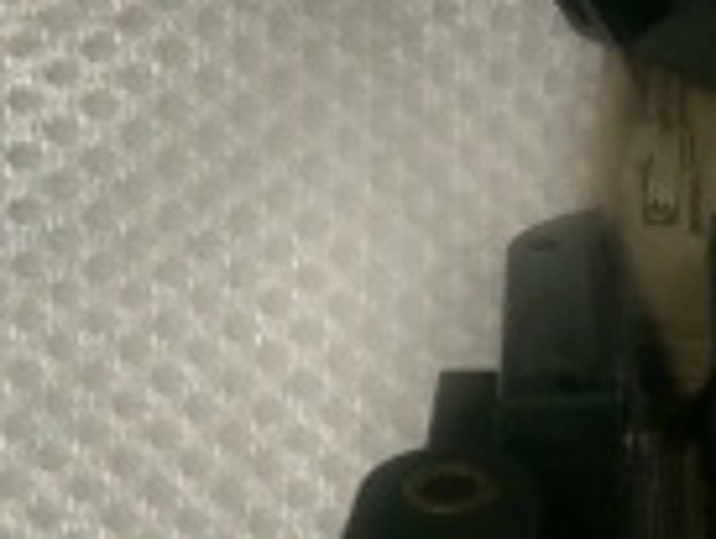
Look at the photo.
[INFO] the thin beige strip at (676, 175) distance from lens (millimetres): 94
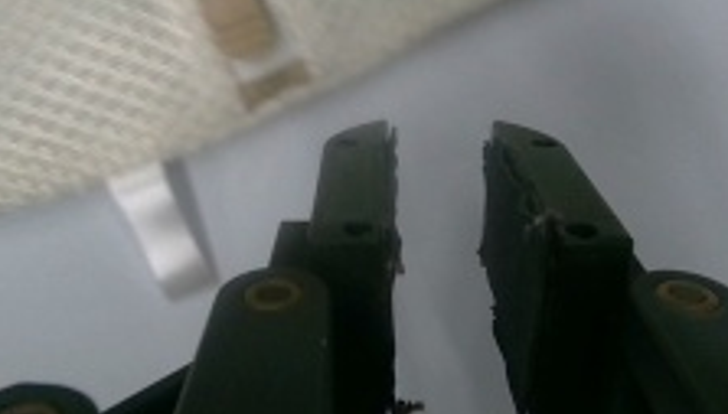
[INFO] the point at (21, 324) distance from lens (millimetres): 153
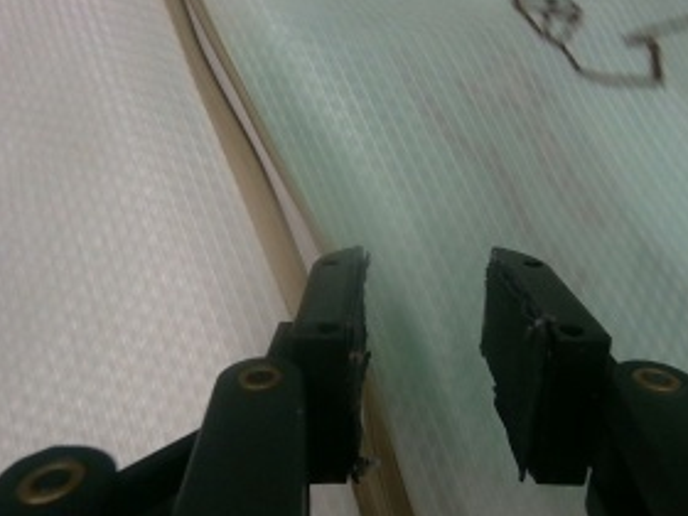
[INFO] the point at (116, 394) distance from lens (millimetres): 137
